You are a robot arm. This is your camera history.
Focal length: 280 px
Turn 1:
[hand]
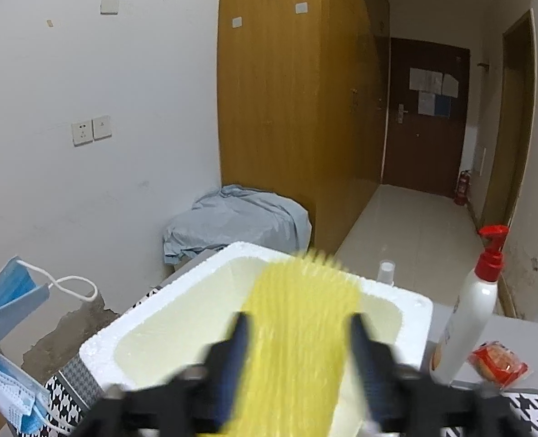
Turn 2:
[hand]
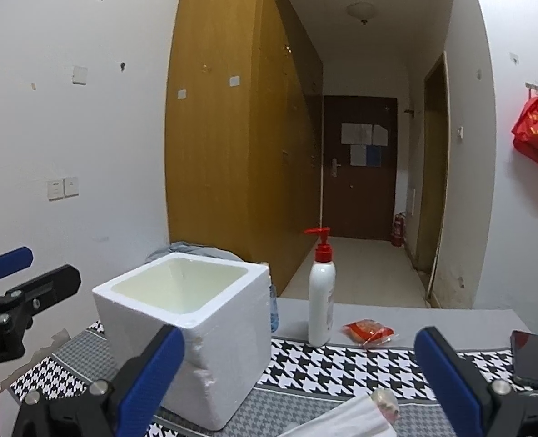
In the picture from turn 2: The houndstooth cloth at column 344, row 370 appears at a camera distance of 362 millimeters.
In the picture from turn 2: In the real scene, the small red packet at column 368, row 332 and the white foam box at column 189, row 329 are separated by 324 millimeters, point to point.
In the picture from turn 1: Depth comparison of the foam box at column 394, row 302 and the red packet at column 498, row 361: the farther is the red packet.
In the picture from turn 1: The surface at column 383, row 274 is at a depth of 269 millimeters.
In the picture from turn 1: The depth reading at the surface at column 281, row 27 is 1115 millimeters.
